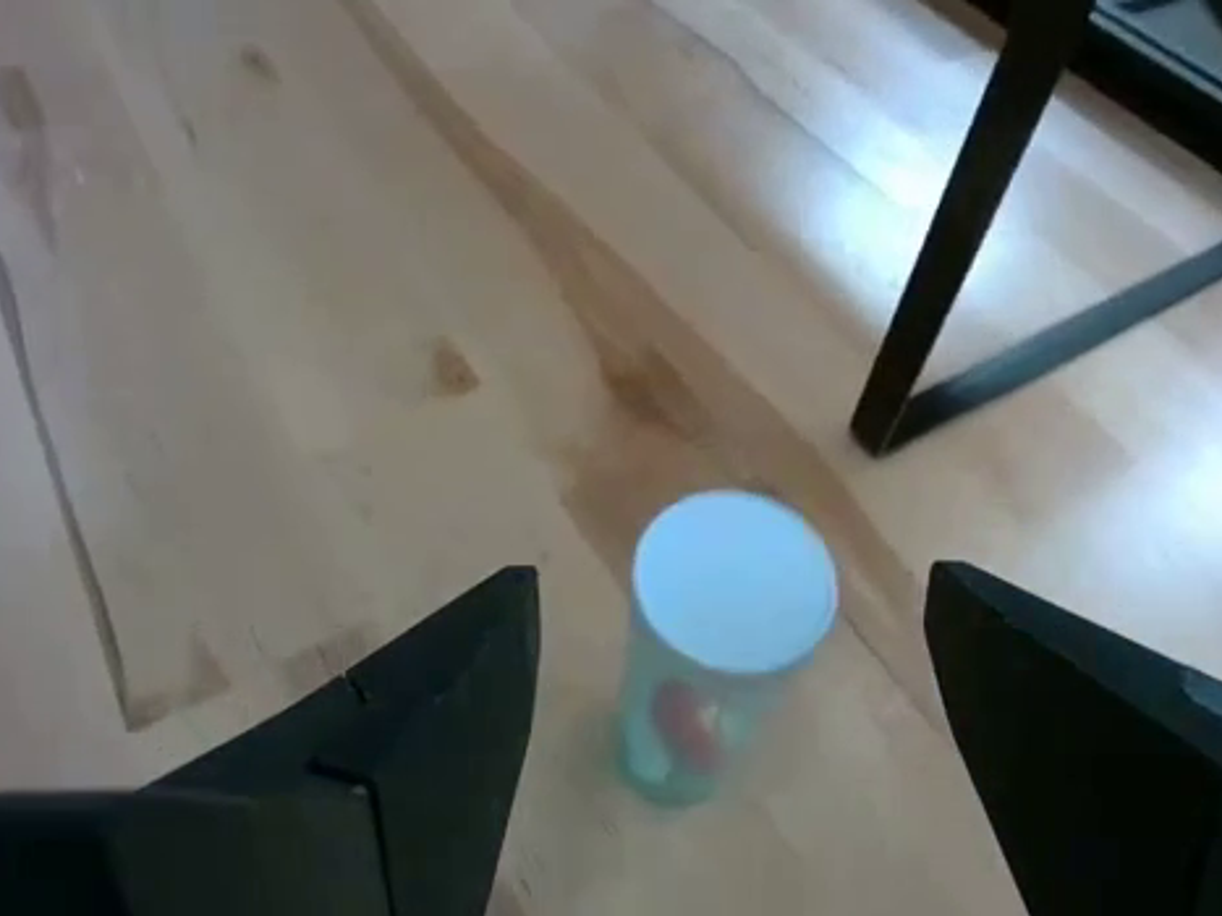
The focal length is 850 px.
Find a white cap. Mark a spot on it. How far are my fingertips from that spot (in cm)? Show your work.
Where the fingertips would meet: at (754, 612), depth ≈ 10.9 cm
White cap: at (733, 566), depth ≈ 10.6 cm
Forward = object depth − fingertip depth = 10.6 − 10.9 = -0.3 cm
Right of the fingertips ≈ -0.3 cm
Down from the fingertips ≈ -0.6 cm
Total distance = √(forward² + right² + down²) = √((-0.3)² + (-0.3)² + (-0.6)²) = 0.7 cm
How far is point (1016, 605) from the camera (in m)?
0.090
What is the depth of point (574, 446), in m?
0.191
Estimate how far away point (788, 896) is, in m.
0.140
